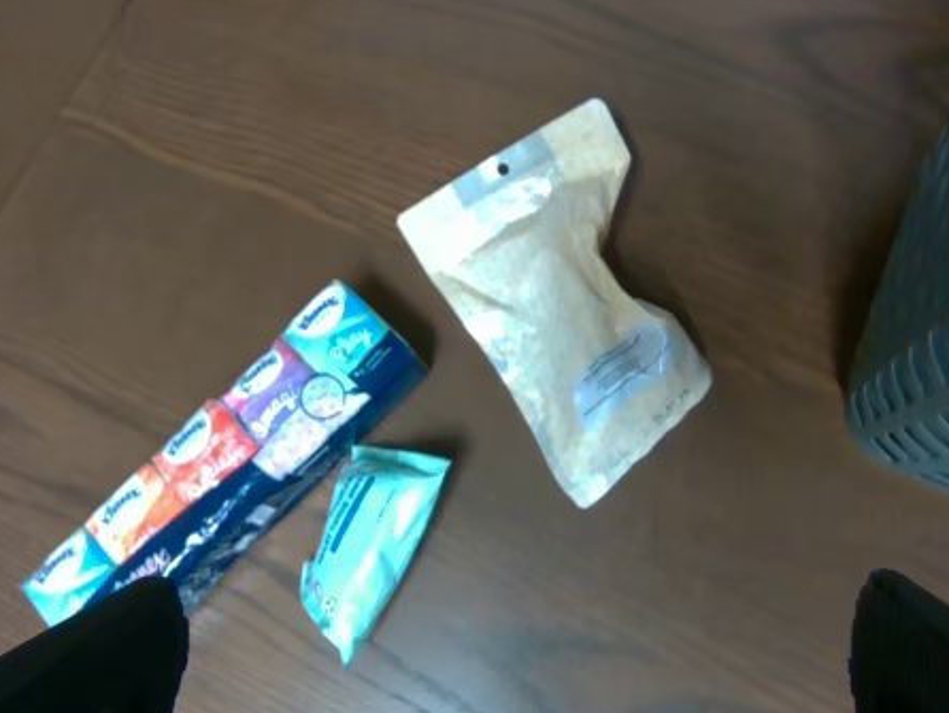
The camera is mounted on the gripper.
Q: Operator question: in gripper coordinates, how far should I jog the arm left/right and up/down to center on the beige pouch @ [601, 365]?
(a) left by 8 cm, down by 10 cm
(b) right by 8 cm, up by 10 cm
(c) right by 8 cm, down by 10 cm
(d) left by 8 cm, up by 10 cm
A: c
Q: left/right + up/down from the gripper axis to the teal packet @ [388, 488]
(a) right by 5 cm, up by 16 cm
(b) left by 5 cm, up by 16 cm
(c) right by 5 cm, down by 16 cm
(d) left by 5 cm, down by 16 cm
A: d
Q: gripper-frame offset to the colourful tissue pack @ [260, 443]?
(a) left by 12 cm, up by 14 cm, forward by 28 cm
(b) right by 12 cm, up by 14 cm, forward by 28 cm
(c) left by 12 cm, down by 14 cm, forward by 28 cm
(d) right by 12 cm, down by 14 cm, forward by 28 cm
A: c
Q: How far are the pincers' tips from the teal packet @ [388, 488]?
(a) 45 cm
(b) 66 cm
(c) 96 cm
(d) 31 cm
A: d
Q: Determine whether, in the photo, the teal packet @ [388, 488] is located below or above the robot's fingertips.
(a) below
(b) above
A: b
